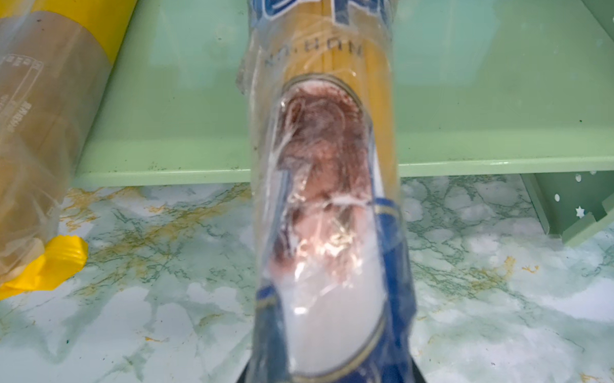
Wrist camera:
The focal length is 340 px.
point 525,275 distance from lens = 26 centimetres
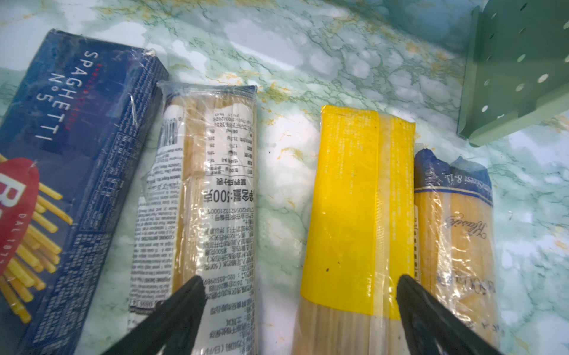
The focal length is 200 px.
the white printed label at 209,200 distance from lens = 13 centimetres
